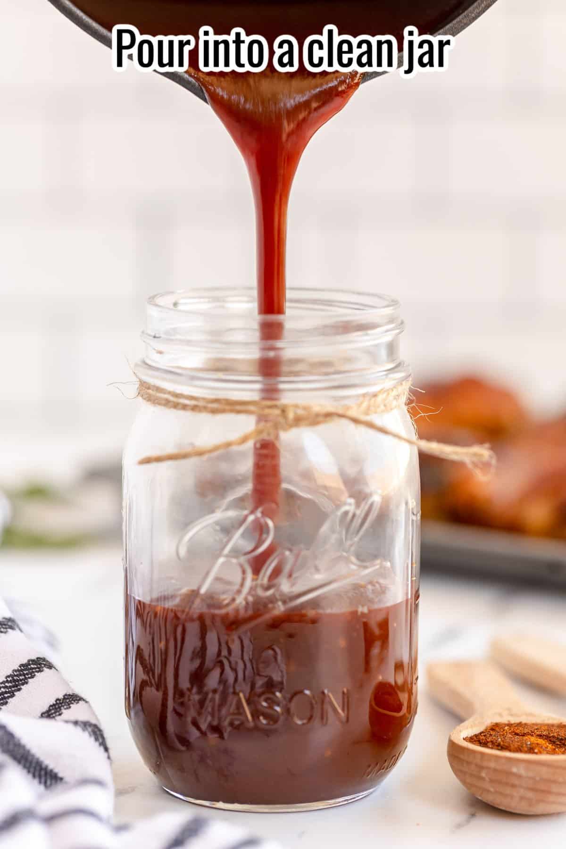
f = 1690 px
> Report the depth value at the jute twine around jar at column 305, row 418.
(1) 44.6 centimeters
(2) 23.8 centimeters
1
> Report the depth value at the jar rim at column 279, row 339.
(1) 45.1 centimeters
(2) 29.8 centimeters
1
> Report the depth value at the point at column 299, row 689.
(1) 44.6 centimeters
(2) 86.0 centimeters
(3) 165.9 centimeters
1
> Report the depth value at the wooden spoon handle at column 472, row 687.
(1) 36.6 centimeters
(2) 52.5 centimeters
2
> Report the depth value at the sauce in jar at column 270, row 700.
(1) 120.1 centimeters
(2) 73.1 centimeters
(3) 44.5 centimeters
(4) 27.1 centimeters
3
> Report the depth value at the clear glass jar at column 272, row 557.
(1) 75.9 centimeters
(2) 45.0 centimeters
2
